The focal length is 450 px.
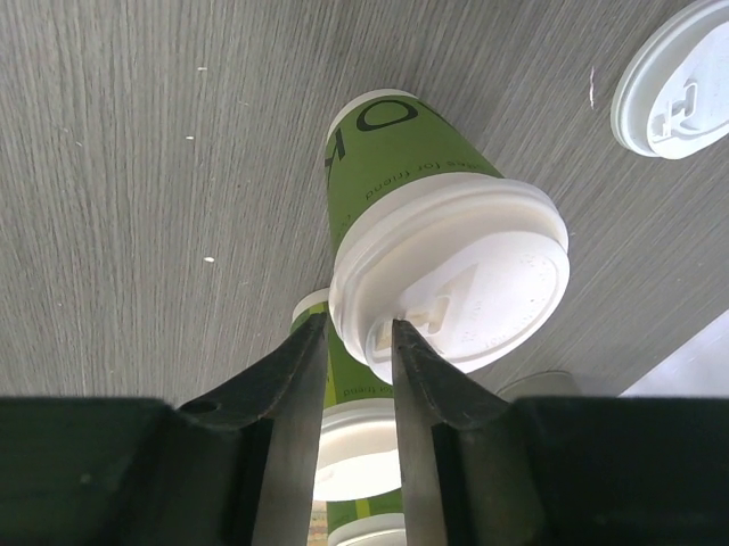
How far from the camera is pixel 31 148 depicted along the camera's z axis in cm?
20.4

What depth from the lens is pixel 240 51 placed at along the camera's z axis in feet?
0.64

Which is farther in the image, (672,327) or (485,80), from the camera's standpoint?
(672,327)

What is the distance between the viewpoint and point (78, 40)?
17.8 cm

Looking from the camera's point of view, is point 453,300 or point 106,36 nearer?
point 453,300

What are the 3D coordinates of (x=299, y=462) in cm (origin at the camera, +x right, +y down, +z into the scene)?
(-1.3, 3.7, 8.6)

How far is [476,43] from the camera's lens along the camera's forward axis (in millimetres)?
213

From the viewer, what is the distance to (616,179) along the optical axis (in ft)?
0.97

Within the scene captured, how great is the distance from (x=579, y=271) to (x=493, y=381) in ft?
0.52

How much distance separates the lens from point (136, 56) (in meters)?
0.19

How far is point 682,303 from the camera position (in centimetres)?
43.0

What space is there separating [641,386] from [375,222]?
1.843ft

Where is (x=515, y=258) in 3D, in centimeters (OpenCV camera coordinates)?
(4.6, -0.4, 13.8)

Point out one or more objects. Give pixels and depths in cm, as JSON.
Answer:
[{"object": "lid", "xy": [456, 284], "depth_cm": 14.0}]

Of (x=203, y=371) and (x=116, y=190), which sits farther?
(x=203, y=371)

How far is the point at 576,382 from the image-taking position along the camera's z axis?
1.667ft

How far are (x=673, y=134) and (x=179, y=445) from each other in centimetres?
30.3

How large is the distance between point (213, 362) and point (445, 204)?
0.27 m
